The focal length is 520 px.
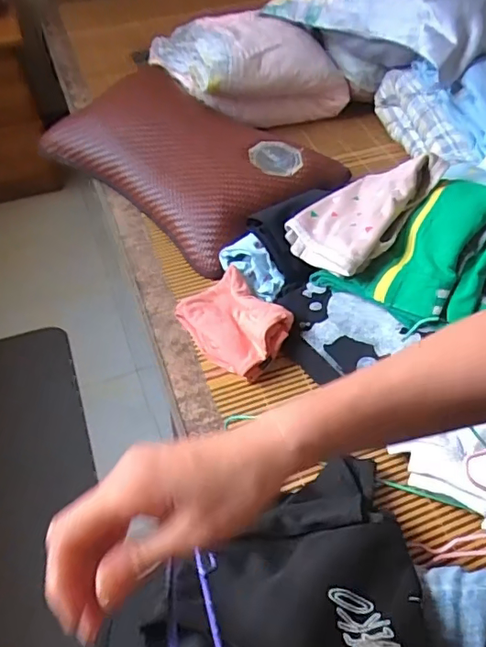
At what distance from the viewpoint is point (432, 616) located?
1.347 ft

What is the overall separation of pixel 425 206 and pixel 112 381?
88.6 cm

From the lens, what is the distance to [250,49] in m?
0.93

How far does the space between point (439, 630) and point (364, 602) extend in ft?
0.20

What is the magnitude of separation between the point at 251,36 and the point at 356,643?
947 millimetres

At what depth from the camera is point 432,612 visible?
0.41m

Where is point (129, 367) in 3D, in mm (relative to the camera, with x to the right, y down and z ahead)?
(-273, 105, 1254)

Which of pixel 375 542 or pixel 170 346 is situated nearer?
pixel 375 542

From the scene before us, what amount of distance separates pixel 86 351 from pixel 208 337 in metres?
0.71

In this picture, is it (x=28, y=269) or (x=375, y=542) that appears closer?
(x=375, y=542)

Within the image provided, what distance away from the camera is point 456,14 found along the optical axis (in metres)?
0.83

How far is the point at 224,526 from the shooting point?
259mm

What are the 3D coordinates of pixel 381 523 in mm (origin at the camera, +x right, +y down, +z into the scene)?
(127, 183, 474)

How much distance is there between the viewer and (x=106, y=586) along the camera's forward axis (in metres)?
0.24

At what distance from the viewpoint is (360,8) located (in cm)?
90.4

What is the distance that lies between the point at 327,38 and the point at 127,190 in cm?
46.9

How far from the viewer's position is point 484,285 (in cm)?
55.3

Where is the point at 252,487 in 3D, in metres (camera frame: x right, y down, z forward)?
(0.005, 0.084, 0.266)

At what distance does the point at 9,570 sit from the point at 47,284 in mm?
725

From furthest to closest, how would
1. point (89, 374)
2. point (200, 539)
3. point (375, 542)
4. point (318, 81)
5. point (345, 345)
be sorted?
point (89, 374), point (318, 81), point (345, 345), point (375, 542), point (200, 539)

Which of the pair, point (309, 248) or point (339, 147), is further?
point (339, 147)

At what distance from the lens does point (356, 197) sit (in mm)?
694

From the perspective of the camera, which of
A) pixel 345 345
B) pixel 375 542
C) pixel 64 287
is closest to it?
pixel 375 542
